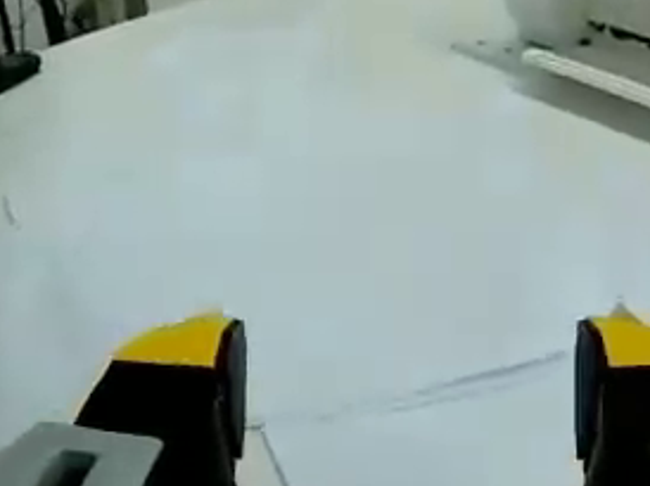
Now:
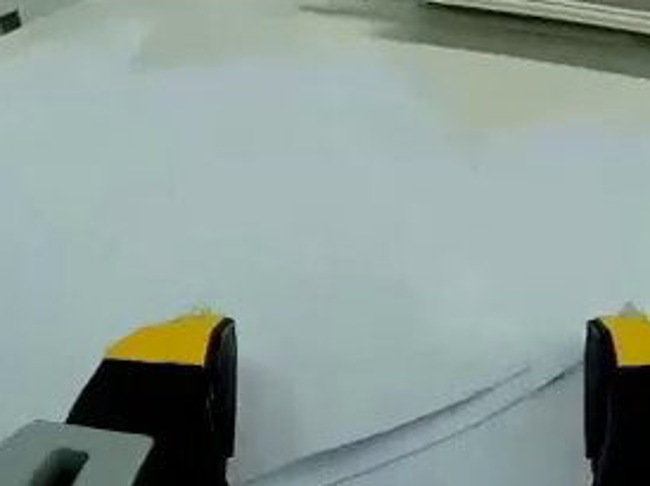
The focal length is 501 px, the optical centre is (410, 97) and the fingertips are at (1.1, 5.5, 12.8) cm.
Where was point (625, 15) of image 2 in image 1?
out of view
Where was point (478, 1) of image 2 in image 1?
[593, 80]
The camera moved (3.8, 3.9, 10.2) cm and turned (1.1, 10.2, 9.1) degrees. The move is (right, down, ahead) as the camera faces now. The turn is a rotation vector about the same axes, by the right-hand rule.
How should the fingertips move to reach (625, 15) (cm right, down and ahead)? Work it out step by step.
Same point in image 1: out of view, so can't triangulate
Depth ≈ 28.8 cm
Right of the camera ≈ 13.3 cm
Down from the camera ≈ -5.1 cm
From the fingertips = (right, down, depth) − fingertips = (13.3, -5.1, 28.8) − (1.1, 5.5, 12.8) = (12.2, -10.6, 16.0) cm
Between the fingers? no
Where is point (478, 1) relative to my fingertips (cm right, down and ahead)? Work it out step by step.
Same point in image 1: (593, 80)
Lens distortion: small
With the camera's turn undone = (593, 80) rotated by (-1.1, -10.2, -9.1) degrees = (493, 70)
Parallax in y = 70 − 1 = 69 px
Pixels from centre = 70 − 97 = -27 px
Depth = (focal length × move down − pixels from centre × move ahead) / parallax = (501 × 3.9 − (-27) × 10.2) / 69 = (1953.9 − (-275.4)) / 69 = 2229.3 / 69 = 32.3 cm
Right of the camera = (x − centre x) × depth / focal length = (478 − 410) × 32.3 / 501 = 4.4 cm
Down from the camera = (y − centre y) × depth / focal length = (1 − 97) × 32.3 / 501 = -6.2 cm
From the fingertips = (right, down, depth) − fingertips = (4.4, -6.2, 32.3) − (1.1, 5.5, 12.8) = (3.3, -11.7, 19.5) cm
Between the fingers? no
